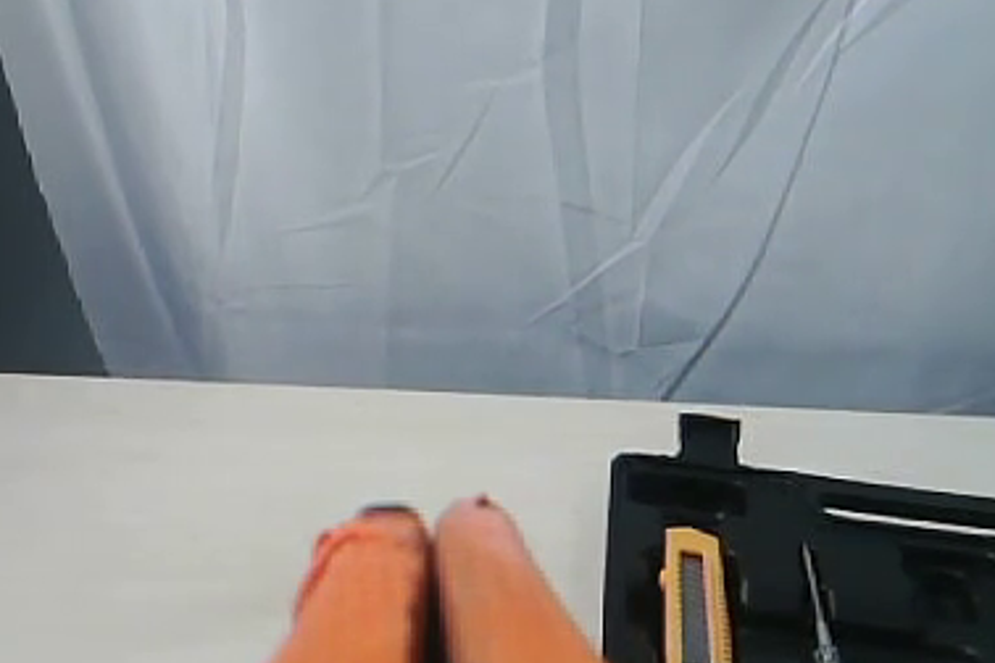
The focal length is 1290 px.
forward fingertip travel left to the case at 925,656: 25.9 cm
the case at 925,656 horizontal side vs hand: Right
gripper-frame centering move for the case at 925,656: 16.8 cm right / 20.4 cm down
